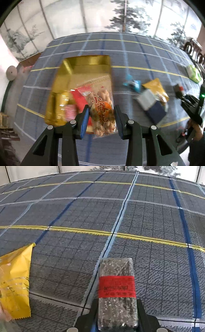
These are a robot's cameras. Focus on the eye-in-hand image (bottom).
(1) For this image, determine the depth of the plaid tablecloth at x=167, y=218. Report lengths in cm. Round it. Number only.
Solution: 22
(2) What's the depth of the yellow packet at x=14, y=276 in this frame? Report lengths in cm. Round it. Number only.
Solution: 14
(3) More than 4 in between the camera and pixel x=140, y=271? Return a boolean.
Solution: True
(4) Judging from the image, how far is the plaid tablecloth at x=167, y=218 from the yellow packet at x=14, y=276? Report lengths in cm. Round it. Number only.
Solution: 23
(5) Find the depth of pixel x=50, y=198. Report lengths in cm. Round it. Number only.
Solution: 32
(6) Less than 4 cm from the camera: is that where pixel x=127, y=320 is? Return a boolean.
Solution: False
